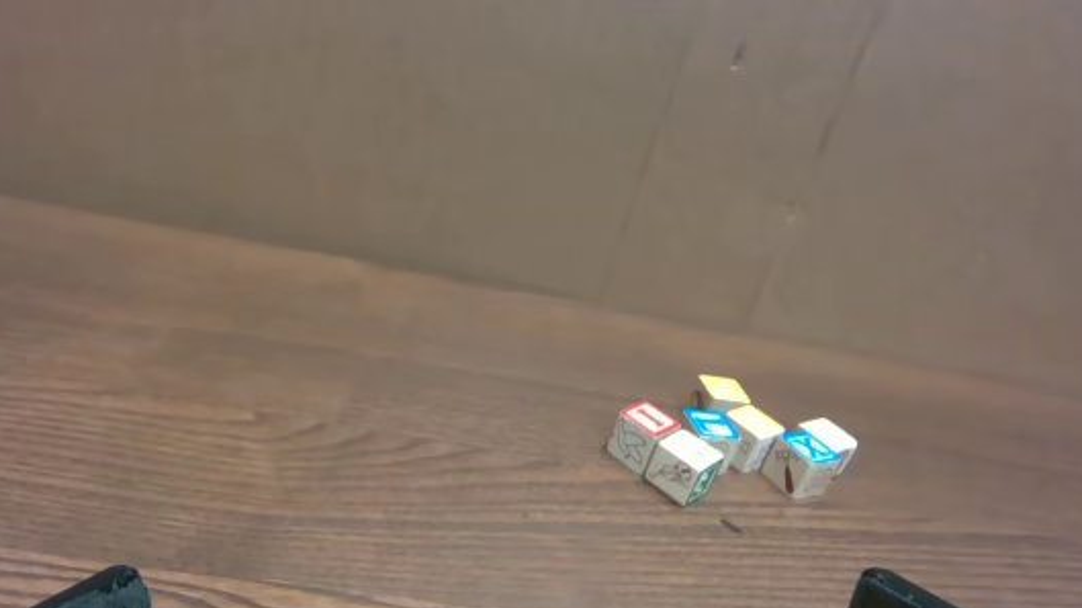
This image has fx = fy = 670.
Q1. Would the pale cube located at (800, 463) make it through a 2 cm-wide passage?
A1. no

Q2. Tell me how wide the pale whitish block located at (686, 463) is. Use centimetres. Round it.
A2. 4 cm

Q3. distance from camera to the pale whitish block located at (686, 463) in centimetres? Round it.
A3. 39 cm

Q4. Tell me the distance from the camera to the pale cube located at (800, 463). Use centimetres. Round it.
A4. 42 cm

